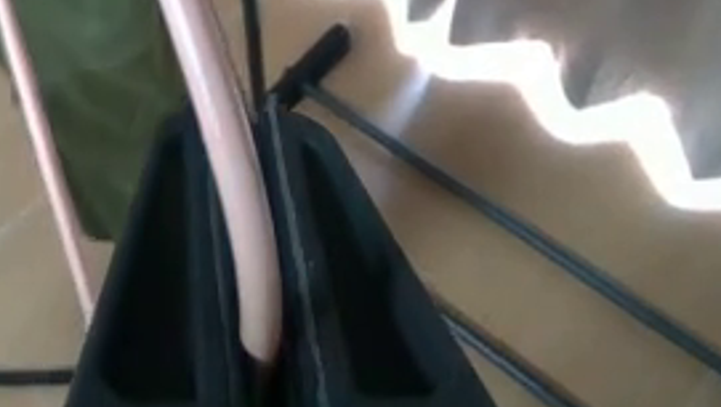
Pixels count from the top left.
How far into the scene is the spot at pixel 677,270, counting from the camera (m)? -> around 1.128 metres
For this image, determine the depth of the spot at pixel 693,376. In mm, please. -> around 1088 millimetres
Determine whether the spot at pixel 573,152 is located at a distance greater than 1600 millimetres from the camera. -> no
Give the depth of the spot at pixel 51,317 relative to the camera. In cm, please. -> around 108.0 centimetres
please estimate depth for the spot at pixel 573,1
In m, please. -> around 1.086 metres
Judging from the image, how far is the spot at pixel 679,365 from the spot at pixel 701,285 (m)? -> around 0.101 metres
